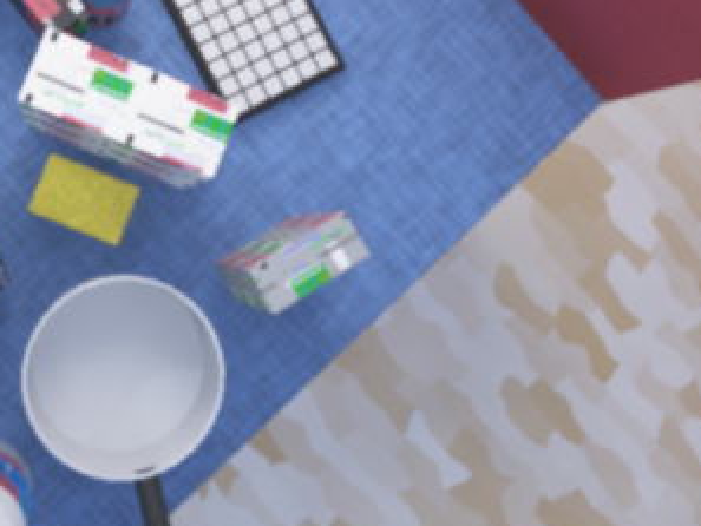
What is the depth value of the point at (426, 461) (centimeters)?

176.1 centimetres

Check whether the distance from the camera to the point at (329, 57) exceeds 62 centimetres.

yes

How far would I have to move to get from the point at (38, 201) to the point at (329, 57) in a straight line (centimeters)?

30.7 centimetres

